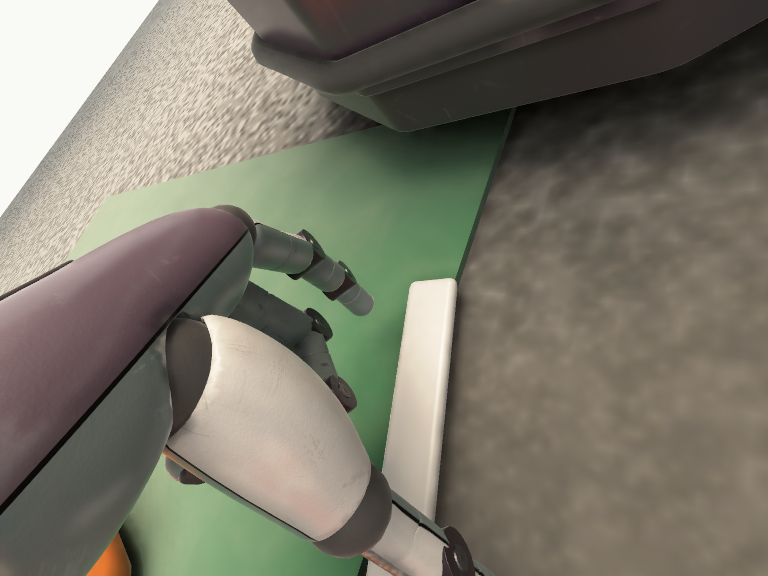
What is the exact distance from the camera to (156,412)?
0.223 ft

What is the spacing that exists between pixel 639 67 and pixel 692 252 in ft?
0.272

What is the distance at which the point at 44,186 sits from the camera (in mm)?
1496

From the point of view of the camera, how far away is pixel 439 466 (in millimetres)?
195

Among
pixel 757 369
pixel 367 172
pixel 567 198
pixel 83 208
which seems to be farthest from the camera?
pixel 83 208

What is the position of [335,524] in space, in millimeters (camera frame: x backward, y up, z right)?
(-94, -51, -10)

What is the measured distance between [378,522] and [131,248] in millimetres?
80

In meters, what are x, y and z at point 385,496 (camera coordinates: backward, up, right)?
(-0.105, -0.050, 0.000)

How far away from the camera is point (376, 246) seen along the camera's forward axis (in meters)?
0.294

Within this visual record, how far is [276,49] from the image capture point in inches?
12.22

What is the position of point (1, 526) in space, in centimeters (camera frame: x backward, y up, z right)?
(-4.8, -2.6, -4.2)

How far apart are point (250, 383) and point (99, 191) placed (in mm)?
1049

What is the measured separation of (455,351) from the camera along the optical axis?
225mm

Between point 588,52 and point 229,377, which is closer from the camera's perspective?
point 229,377

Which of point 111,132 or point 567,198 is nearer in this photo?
point 567,198

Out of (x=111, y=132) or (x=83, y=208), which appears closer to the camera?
(x=83, y=208)

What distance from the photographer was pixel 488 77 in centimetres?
22.1

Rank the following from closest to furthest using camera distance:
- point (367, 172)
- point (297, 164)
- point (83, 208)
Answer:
1. point (367, 172)
2. point (297, 164)
3. point (83, 208)

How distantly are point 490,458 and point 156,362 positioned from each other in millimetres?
157

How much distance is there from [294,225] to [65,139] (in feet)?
6.484

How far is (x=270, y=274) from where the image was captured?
0.356 metres

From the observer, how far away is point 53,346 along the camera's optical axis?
6.1cm

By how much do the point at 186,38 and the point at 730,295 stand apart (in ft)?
4.612
